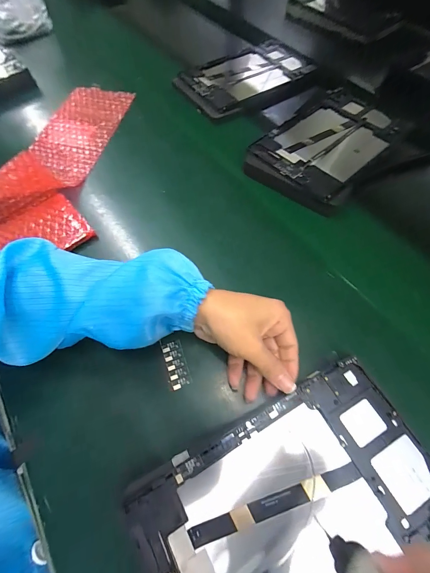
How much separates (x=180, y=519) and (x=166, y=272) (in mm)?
196

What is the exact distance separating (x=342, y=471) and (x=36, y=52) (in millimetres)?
931

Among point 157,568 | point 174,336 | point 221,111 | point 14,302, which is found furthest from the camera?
point 221,111

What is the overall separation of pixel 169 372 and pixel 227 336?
0.298 ft

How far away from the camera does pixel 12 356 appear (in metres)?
0.254

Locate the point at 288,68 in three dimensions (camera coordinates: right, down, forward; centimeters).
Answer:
(14.4, -42.7, 52.7)

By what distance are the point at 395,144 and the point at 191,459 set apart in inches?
19.95

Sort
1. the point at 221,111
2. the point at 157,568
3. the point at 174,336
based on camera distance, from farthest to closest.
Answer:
1. the point at 221,111
2. the point at 174,336
3. the point at 157,568

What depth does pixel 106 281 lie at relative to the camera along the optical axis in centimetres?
23.5

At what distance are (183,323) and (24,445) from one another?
19.4 centimetres

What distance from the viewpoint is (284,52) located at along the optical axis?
1.841 feet

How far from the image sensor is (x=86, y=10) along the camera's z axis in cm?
81.3

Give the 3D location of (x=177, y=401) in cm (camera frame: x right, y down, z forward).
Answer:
(-3.8, 11.5, 26.9)

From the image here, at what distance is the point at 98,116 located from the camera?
466 mm

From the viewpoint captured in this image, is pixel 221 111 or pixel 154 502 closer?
pixel 154 502

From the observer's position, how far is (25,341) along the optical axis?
0.833ft

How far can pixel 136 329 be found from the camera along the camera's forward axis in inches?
8.76

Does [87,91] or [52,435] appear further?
[87,91]

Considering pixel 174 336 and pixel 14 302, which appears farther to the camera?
pixel 174 336

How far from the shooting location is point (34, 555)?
23.5cm

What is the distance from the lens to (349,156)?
39.8 centimetres

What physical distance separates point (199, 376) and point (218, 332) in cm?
7.5

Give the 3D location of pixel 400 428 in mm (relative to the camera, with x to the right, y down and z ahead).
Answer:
(161, 123, 234)
